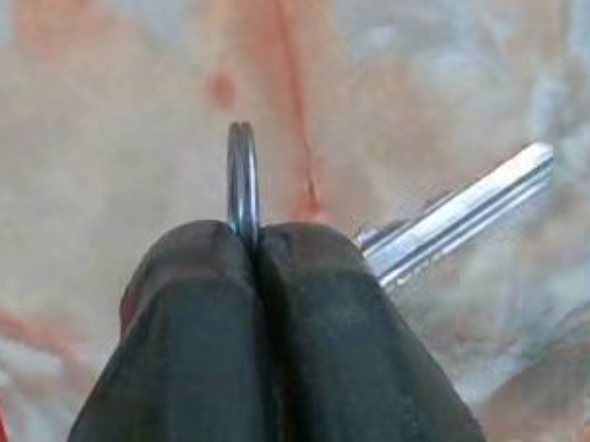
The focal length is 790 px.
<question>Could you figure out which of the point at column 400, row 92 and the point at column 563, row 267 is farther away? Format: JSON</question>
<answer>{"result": "point at column 563, row 267"}</answer>
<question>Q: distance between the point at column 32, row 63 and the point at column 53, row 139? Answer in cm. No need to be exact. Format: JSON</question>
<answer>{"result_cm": 3}</answer>
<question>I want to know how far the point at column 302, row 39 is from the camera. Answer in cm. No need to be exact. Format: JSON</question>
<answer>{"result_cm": 28}</answer>
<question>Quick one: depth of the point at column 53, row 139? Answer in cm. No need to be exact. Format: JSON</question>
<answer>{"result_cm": 28}</answer>
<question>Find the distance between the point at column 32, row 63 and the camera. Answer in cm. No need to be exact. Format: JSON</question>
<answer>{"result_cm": 27}</answer>
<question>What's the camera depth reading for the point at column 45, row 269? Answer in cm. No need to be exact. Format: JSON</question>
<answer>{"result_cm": 31}</answer>
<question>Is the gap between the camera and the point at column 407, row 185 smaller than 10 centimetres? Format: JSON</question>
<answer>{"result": false}</answer>
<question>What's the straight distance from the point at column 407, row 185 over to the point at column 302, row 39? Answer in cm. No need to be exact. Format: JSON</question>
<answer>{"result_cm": 7}</answer>
